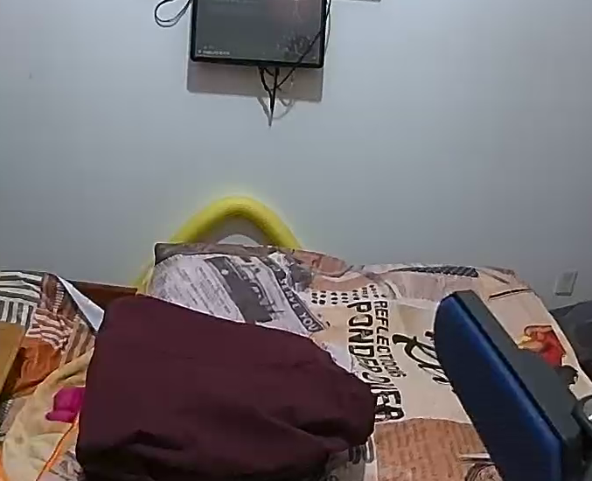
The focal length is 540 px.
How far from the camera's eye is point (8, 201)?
164.1 centimetres

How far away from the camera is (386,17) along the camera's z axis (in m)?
1.542

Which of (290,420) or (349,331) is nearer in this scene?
(290,420)

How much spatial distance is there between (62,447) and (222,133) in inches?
48.06

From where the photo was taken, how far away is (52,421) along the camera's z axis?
2.088 ft

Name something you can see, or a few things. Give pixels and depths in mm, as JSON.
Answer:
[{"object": "dark red cloth", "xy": [219, 393], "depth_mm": 483}]

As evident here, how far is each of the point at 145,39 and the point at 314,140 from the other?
0.613 metres

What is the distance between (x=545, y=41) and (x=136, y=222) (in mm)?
1510

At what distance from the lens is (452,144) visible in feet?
5.545

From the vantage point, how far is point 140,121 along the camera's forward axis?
1.592 m

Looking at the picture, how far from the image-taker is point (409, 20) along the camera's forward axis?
155.1cm

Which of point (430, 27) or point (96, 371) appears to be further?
point (430, 27)

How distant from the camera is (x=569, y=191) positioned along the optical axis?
1.781 meters

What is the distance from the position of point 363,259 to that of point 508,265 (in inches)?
21.79

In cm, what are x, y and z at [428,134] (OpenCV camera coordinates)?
(43.1, -32.8, 167.2)

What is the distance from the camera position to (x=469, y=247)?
1.813 m

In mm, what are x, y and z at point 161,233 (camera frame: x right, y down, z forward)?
(-437, -20, 1714)

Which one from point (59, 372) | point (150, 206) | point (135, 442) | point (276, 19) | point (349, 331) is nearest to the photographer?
point (135, 442)
